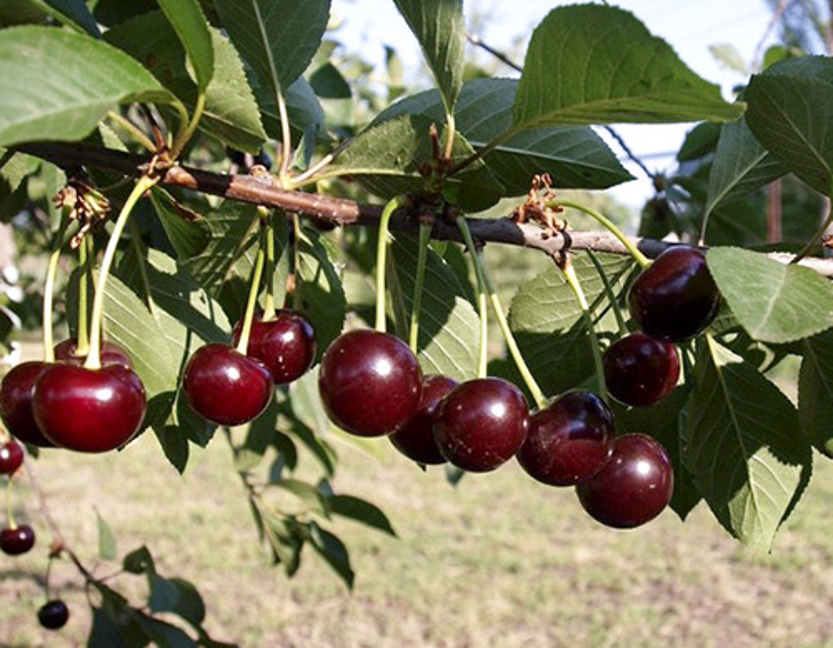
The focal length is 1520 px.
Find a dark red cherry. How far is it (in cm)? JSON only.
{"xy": [89, 407], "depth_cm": 28.3}
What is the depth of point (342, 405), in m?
0.292
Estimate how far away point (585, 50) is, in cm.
29.5
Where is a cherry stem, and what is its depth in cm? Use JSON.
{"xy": [105, 270], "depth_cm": 30.0}
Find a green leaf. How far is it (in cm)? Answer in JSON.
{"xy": [527, 145], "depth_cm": 35.7}
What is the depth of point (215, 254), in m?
0.383
